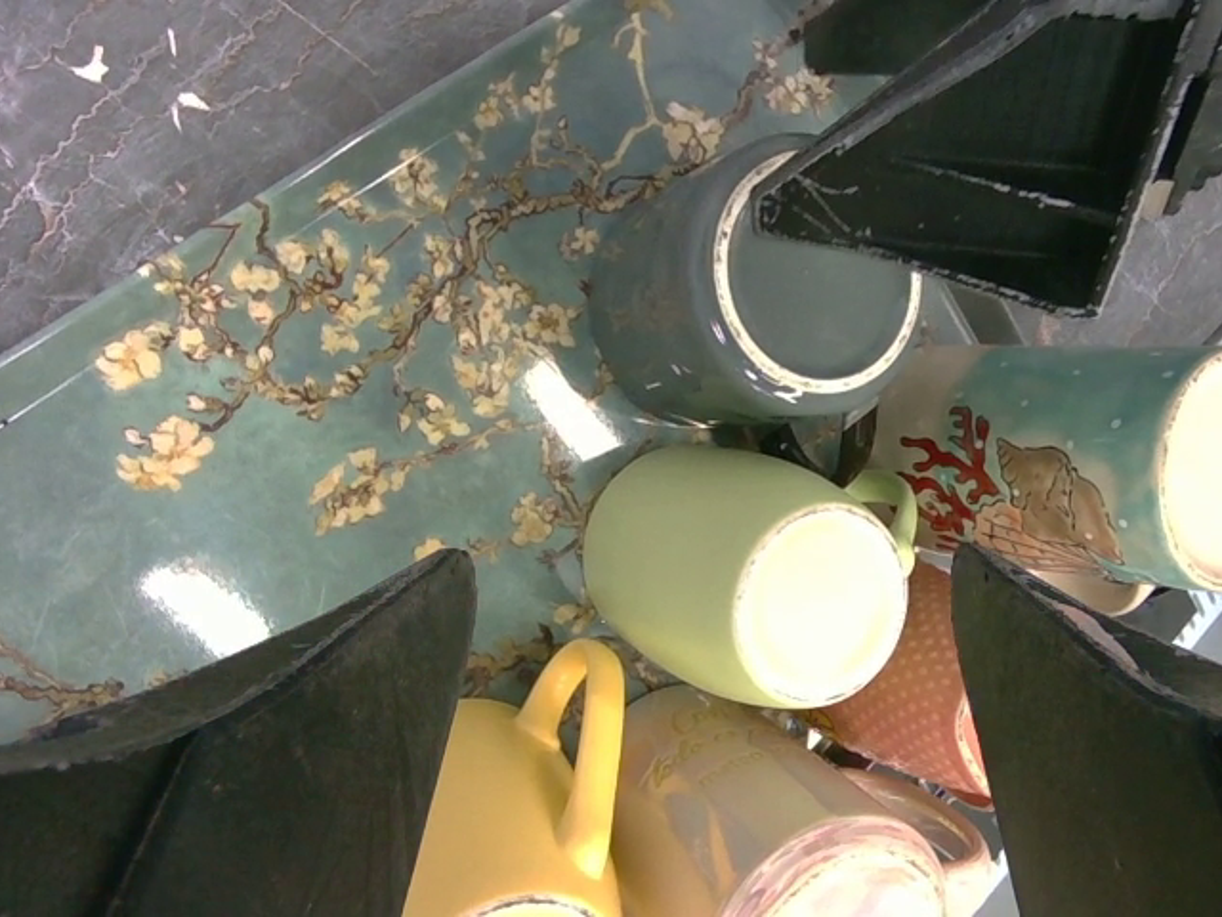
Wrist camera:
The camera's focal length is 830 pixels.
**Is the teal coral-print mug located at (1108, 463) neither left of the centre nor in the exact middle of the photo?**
Yes

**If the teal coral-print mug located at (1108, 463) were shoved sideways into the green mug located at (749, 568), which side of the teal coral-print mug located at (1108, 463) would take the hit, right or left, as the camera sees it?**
Left

